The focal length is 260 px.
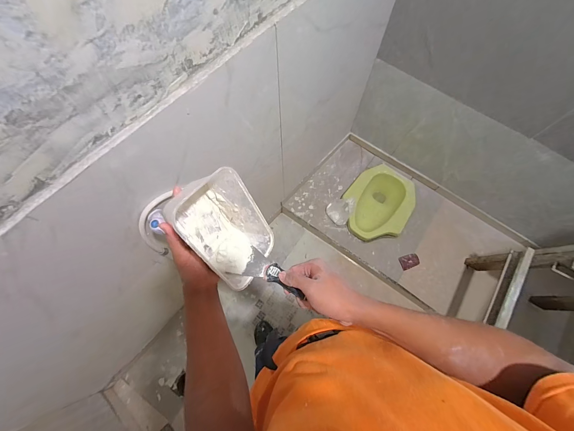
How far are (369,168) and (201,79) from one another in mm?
1211

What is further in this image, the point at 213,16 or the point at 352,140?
the point at 352,140

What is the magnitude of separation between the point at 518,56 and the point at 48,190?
1286mm

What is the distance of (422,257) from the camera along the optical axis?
141.4cm

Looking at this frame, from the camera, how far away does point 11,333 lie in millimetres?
581

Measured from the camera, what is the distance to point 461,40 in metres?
0.899

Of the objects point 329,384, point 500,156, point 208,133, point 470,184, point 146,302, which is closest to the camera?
point 329,384

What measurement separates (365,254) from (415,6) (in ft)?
3.432

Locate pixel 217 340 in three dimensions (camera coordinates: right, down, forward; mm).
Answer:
(-107, 193, 410)

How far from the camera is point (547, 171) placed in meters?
1.050

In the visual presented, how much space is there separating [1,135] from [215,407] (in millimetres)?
463

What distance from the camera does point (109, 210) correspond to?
56.0 cm

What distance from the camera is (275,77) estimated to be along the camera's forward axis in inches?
27.14

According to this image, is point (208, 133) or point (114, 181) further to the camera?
point (208, 133)

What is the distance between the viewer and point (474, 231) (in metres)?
1.464

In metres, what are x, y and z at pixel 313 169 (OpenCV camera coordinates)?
(0.154, -0.266, 1.523)

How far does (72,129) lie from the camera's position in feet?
1.358

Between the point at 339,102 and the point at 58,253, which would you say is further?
the point at 339,102

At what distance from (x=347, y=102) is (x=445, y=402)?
51.36 inches

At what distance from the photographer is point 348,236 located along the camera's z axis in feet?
4.669

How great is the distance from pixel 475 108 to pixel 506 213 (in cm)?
63.0

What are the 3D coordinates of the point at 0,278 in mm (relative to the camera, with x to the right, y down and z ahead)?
(-510, 112, 471)

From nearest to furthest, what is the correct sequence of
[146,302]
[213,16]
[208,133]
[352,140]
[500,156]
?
[213,16] → [208,133] → [146,302] → [500,156] → [352,140]
